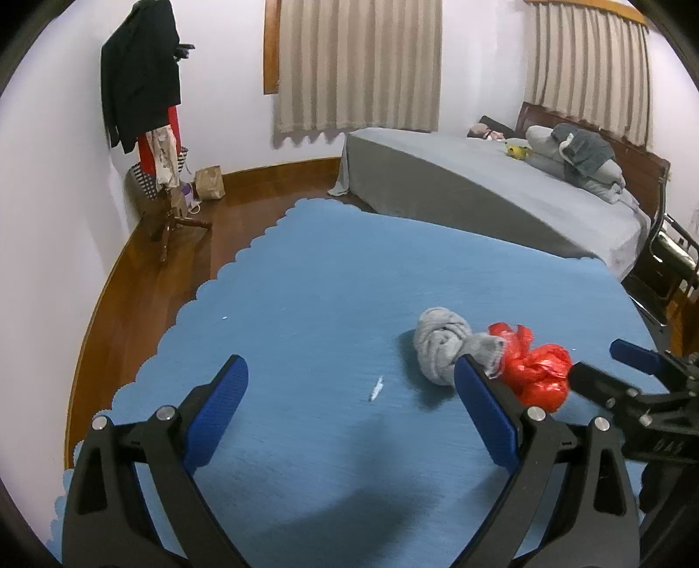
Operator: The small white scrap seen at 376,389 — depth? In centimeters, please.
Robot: about 18.5 centimeters
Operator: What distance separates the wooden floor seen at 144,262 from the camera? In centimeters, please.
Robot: about 121.9 centimeters
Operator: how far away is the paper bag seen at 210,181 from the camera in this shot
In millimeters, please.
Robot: about 1762 millimeters
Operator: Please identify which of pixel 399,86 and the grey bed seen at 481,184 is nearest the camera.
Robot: the grey bed seen at 481,184
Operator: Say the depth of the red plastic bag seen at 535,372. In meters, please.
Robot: about 0.149 meters
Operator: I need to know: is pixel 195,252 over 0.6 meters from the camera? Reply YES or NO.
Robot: YES
